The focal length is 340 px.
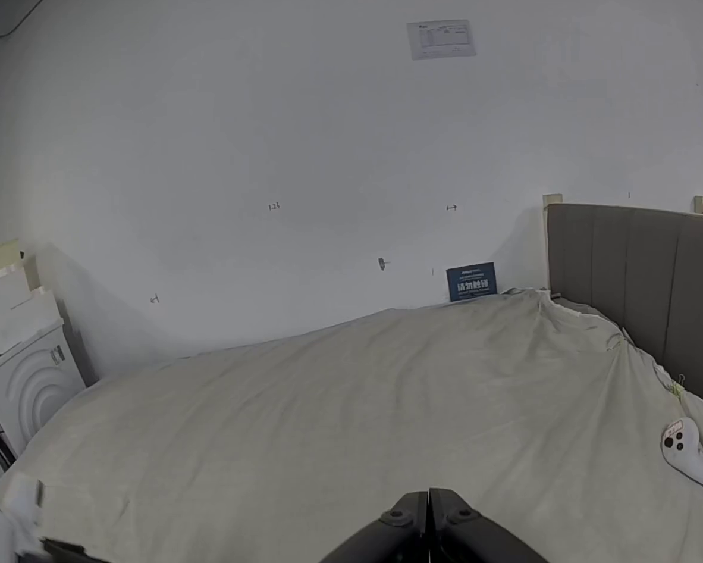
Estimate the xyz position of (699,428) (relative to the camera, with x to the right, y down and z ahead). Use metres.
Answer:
(0.475, 0.185, 0.256)

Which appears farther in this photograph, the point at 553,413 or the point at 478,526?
the point at 553,413

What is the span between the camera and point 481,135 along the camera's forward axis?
3.496 ft

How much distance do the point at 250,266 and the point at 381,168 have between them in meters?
0.59

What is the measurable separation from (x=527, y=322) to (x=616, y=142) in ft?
2.93

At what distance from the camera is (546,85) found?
3.228 feet

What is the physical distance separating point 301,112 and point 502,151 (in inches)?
27.92

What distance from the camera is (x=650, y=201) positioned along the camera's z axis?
3.251 feet

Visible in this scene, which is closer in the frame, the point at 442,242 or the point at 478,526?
the point at 478,526

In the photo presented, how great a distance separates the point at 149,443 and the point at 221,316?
2.250 feet

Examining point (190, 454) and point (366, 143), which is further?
point (366, 143)

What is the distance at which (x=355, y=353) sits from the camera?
0.89 m

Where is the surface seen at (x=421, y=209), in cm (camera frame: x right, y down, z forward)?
(23.2, -25.2, 114.8)

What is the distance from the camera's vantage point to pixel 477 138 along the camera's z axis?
106.9cm

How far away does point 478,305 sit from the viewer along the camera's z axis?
101.5 centimetres

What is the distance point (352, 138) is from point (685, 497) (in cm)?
125.3

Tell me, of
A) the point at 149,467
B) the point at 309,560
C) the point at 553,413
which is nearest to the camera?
the point at 309,560

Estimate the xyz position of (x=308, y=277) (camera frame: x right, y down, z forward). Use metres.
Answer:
(-0.156, -0.016, 1.244)

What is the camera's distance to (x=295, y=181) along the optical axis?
118.3 cm

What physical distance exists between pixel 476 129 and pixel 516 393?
92.7 centimetres

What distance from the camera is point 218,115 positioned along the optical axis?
1164 mm

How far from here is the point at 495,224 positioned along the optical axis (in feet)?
3.67

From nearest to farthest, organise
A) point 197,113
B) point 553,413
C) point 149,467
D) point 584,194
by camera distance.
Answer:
point 553,413 < point 149,467 < point 584,194 < point 197,113
